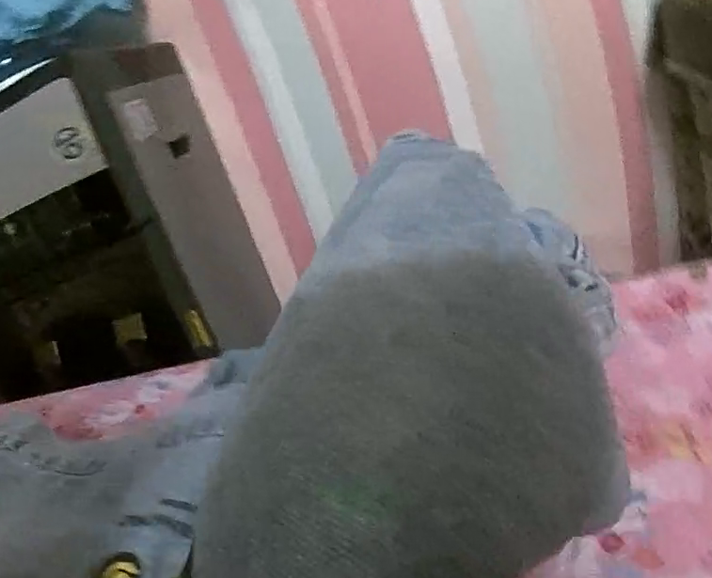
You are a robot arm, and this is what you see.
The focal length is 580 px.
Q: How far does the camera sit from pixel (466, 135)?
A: Maybe 78.9 cm.
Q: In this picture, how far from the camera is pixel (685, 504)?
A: That's 20.6 cm.
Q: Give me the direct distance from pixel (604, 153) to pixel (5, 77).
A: That's roughly 81.0 cm.
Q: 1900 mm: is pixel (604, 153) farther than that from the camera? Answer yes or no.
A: No.
